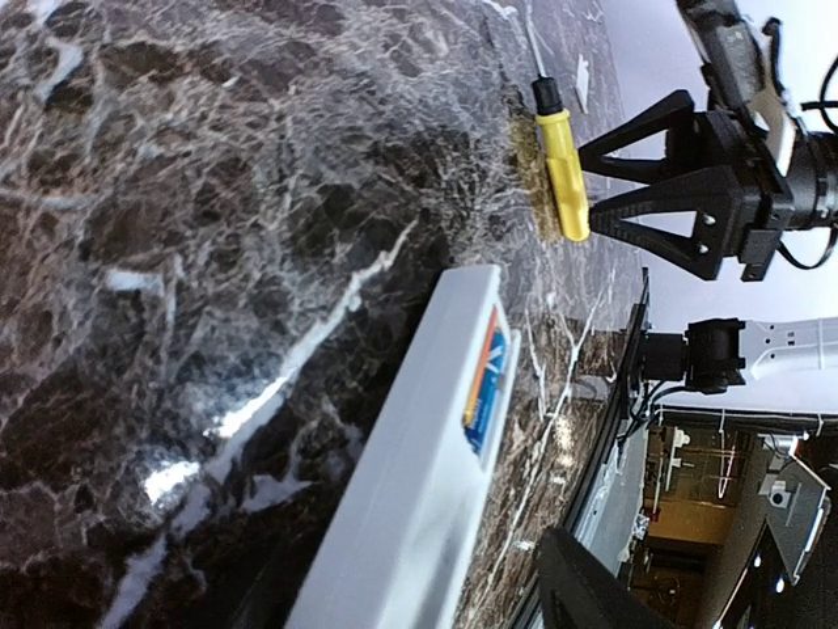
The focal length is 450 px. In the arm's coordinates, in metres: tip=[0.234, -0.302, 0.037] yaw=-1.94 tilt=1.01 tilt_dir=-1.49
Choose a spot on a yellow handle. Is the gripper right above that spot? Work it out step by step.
Yellow handle: at (563, 157)
Spot straight below the gripper: (419, 554)
Offset right in the picture ≈ 0.163 m
Offset up in the picture ≈ 0.133 m
Picture right, in the arm's axes = (cos(yaw), sin(yaw)) = (cos(-1.94), sin(-1.94)) = (-0.361, -0.933)
Picture up, in the arm's axes = (-sin(yaw), cos(yaw)) = (0.933, -0.361)
Move = offset right · picture right + offset up · picture up = 0.163 · (-0.361, -0.933) + 0.133 · (0.933, -0.361) = (0.065, -0.200) m
New position = tip + move = (0.234, -0.302) + (0.065, -0.200) = (0.299, -0.502) m
Distance to move = √(0.065² + (-0.200)²) = 0.210 m
Lined up (within 0.02 m)? 0.210 ≥ 0.02, so no
